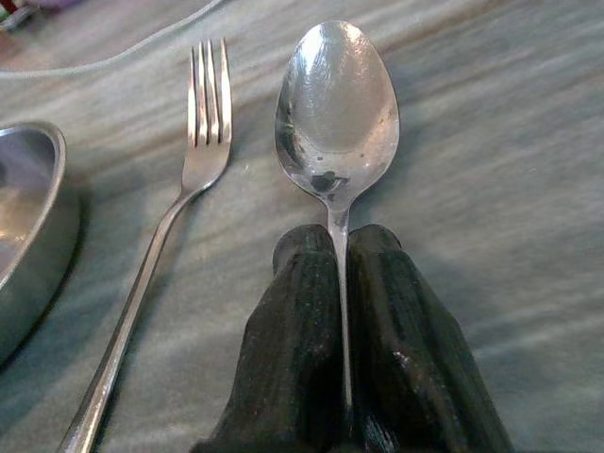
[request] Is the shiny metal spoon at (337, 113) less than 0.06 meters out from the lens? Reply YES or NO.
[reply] NO
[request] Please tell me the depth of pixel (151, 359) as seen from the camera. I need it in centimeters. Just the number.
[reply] 10.2
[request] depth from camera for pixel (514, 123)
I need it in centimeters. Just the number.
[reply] 10.3
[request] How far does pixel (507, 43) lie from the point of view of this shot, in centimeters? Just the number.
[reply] 12.0
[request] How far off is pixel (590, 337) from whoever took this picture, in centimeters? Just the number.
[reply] 7.0
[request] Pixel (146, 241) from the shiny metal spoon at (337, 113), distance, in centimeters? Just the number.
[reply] 7.7
